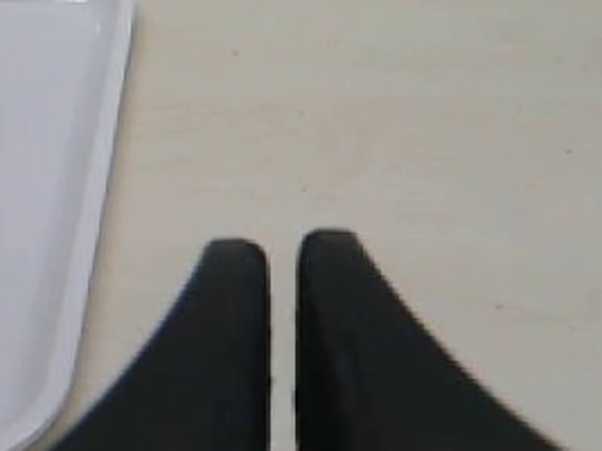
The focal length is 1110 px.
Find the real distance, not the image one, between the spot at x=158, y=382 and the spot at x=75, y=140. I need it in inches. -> about 14.4 in
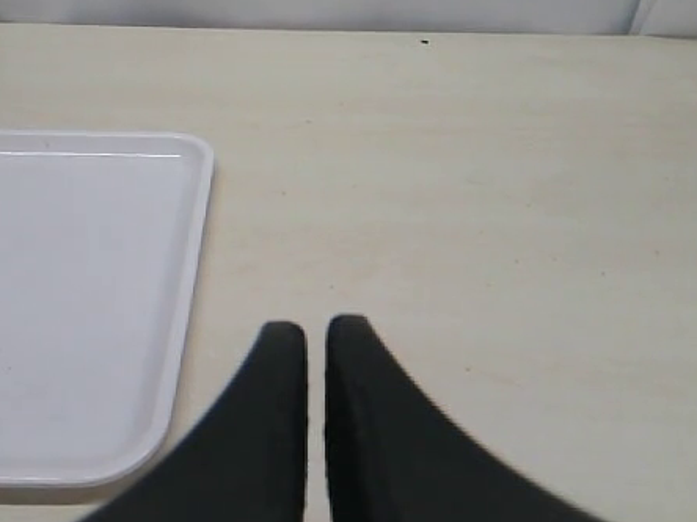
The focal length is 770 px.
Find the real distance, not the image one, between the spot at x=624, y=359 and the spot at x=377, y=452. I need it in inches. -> about 13.9 in
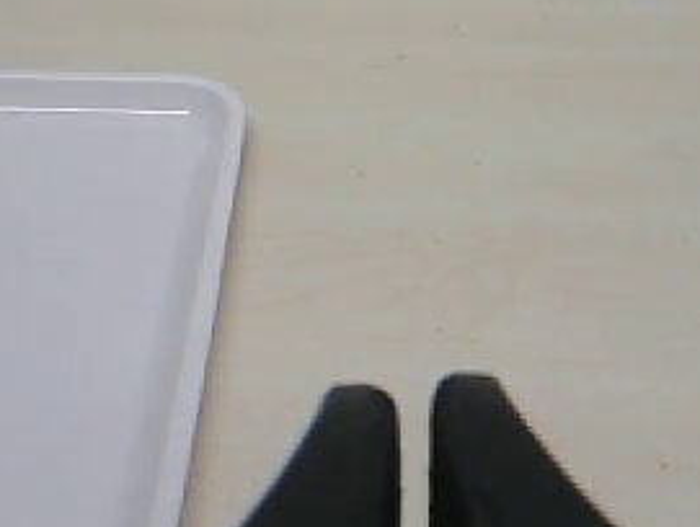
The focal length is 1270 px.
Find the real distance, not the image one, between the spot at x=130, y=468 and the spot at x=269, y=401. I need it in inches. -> about 1.9 in
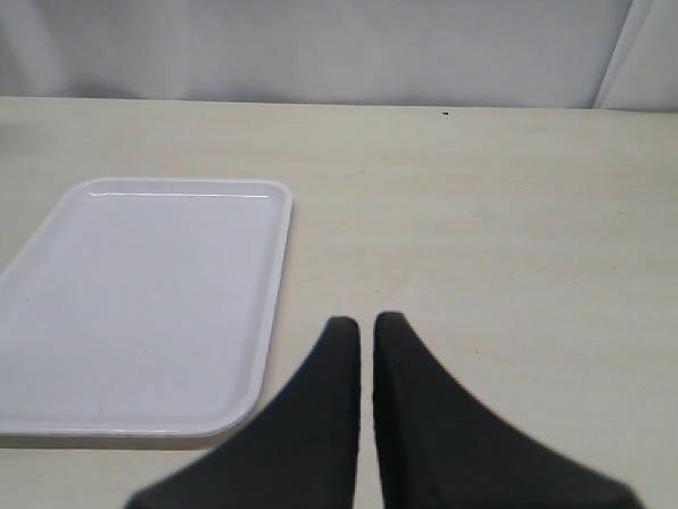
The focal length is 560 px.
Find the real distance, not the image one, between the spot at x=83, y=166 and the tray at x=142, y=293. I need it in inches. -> about 8.8 in
